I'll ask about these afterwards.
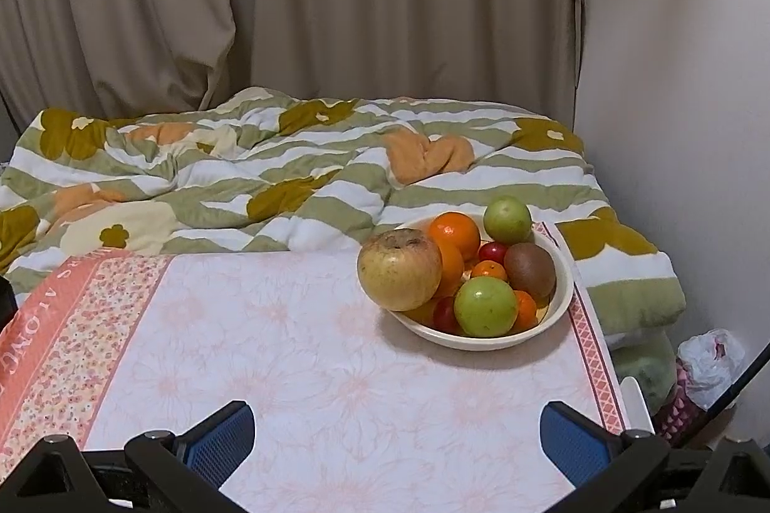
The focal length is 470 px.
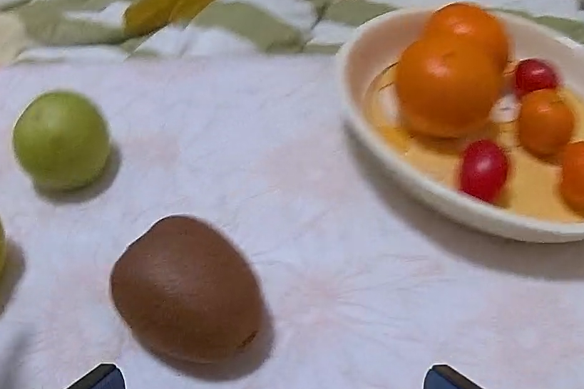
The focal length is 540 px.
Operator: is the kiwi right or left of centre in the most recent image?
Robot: left
